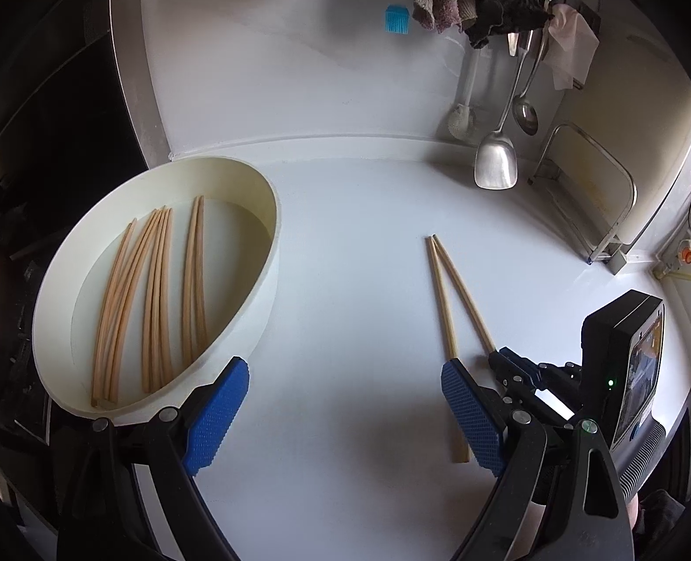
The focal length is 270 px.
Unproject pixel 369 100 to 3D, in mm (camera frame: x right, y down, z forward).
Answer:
(36, -274, 342)

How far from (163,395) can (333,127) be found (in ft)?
1.34

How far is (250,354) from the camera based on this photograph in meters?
0.21

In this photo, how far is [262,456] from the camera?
0.16 meters

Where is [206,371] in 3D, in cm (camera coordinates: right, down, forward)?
(-7.9, 5.1, 13.2)

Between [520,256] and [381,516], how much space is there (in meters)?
0.33

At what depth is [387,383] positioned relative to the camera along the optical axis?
205 mm

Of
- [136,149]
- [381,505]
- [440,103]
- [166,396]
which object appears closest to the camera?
[166,396]

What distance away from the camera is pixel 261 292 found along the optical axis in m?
0.16

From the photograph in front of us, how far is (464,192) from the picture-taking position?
37.6 cm

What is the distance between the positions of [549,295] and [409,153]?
310mm

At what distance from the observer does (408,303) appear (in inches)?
9.91

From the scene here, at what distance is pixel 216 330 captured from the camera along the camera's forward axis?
0.20 m

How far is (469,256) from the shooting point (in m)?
0.29

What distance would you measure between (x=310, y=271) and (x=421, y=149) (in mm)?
302

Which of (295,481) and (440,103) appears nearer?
(295,481)

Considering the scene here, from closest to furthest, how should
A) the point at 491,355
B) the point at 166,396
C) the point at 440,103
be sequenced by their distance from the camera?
the point at 166,396 < the point at 491,355 < the point at 440,103

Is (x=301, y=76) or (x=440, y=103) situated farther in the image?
(x=440, y=103)

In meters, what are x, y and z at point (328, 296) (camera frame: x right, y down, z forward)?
(-0.016, 0.015, 0.252)

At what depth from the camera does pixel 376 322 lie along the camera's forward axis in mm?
238

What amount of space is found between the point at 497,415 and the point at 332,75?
0.42 meters

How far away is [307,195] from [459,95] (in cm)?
30.2

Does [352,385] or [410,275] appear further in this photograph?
[410,275]
